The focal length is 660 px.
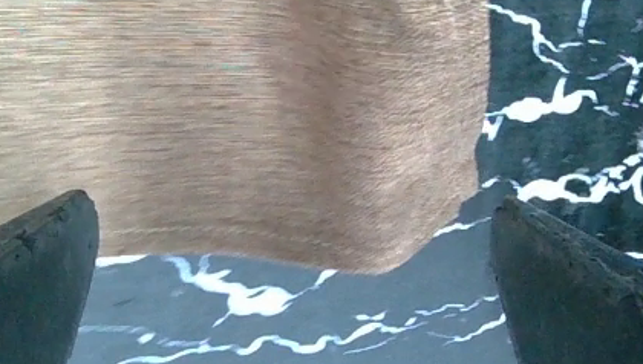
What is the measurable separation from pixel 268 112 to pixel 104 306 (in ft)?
0.26

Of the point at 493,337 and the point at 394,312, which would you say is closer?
the point at 394,312

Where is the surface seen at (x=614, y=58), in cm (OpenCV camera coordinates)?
(10.2, -4.3, 23.1)

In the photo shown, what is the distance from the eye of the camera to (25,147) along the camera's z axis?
17.4cm

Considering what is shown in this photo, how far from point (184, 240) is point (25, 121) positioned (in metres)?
0.06

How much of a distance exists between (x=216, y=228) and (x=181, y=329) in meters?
0.04

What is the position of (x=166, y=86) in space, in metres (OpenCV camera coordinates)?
(-0.043, -0.026, 0.180)

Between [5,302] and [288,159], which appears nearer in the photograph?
[5,302]

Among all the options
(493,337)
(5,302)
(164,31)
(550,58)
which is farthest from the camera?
(493,337)

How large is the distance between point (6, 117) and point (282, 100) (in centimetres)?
7.5

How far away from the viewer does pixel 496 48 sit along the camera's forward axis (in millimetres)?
213

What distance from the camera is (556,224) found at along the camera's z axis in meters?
0.12

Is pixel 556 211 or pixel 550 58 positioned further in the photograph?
pixel 556 211

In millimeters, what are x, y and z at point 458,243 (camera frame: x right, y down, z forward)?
(49, 22, 242)

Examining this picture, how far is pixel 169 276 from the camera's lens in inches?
8.21

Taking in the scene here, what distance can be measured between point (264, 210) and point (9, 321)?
0.10 meters

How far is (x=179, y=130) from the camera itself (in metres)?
0.19

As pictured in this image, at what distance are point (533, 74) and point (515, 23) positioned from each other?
20 millimetres

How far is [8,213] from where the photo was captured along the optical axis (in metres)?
0.18

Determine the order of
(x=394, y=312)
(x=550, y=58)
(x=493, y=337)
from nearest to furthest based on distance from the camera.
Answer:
1. (x=550, y=58)
2. (x=394, y=312)
3. (x=493, y=337)

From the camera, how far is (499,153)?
0.23 m

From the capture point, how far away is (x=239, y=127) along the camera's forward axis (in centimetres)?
19.3

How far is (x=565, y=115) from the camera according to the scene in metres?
0.23
